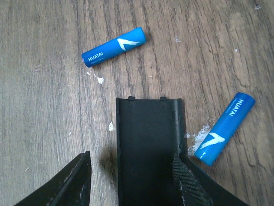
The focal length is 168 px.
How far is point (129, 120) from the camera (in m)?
0.104
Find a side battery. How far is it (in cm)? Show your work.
Location: (224, 129)
Edges: (201, 161), (248, 94)
Apparent size = √((248 − 201)² + (161 − 94)²) = 82 px
Actual size ≈ 4.3 cm
Depth = focal length × actual size / apparent size = 168 × 4.3 / 82 = 8.8 cm
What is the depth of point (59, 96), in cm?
11.9
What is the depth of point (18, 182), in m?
0.118
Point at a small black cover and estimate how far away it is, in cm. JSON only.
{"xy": [147, 141], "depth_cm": 10.0}
